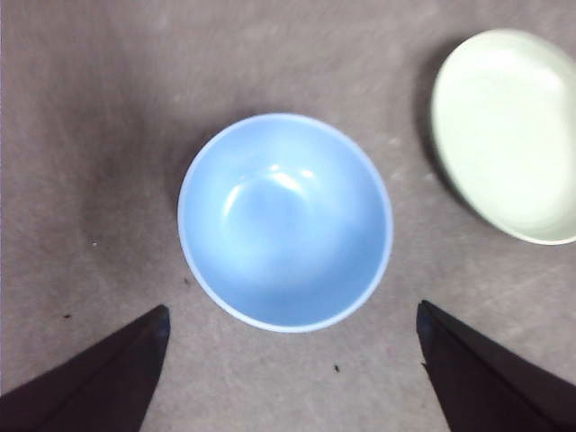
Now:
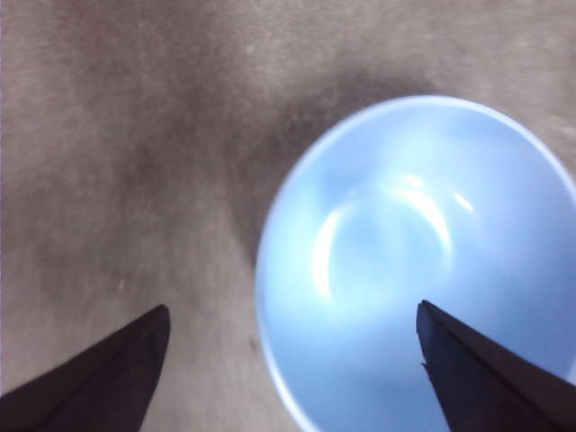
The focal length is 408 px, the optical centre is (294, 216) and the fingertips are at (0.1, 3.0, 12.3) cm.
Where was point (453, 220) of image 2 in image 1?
[310, 191]
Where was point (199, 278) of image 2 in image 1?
[148, 239]
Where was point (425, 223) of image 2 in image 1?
[293, 193]
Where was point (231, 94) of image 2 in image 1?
[166, 124]
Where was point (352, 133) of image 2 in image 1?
[232, 137]
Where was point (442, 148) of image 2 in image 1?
[294, 146]
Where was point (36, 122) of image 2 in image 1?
[38, 145]
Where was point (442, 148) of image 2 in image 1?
[295, 147]
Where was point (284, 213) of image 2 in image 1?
[195, 190]
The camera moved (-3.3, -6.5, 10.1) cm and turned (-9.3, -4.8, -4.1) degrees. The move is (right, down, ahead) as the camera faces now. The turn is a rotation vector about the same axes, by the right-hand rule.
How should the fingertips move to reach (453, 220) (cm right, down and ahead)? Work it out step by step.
In image 1: (310, 191)
Lens distortion: small
Without the rotation = (310, 191) rotated by (9.3, 4.8, 4.1) degrees = (349, 125)
Parallax in x = 349 − 453 = -104 px
Pixels from centre = 349 − 294 = 55 px
Depth = (focal length × move right − pixels from centre × move ahead) / parallax = (408 × (-3.3) − 55 × 10.1) / (-104) = (-1346.4 − 555.5) / (-104) = -1901.9 / (-104) = 18.3 cm
Right of the camera = (x − centre x) × depth / focal length = (453 − 294) × 18.3 / 408 = 7.1 cm
Down from the camera = (y − centre y) × depth / focal length = (220 − 216) × 18.3 / 408 = 0.2 cm
From the fingertips = (right, down, depth) − fingertips = (7.1, 0.2, 18.3) − (0.1, 3.0, 12.3) = (7.0, -2.8, 6.0) cm
Between the fingers? no
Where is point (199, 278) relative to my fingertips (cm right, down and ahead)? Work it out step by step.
In image 1: (148, 239)
Lens distortion: small
Without the rotation = (148, 239) rotated by (9.3, 4.8, 4.1) degrees = (186, 164)
Parallax in y = 164 − 278 = -114 px
Pixels from centre = 164 − 216 = -52 px
Depth = (focal length × move down − pixels from centre × move ahead) / parallax = (408 × (-6.5) − (-52) × 10.1) / (-114) = (-2652 − (-525.2)) / (-114) = -2126.8 / (-114) = 18.7 cm
Right of the camera = (x − centre x) × depth / focal length = (199 − 294) × 18.7 / 408 = -4.4 cm
Down from the camera = (y − centre y) × depth / focal length = (278 − 216) × 18.7 / 408 = 2.8 cm
From the fingertips = (right, down, depth) − fingertips = (-4.4, 2.8, 18.7) − (0.1, 3.0, 12.3) = (-4.5, -0.2, 6.4) cm
Between the fingers? no
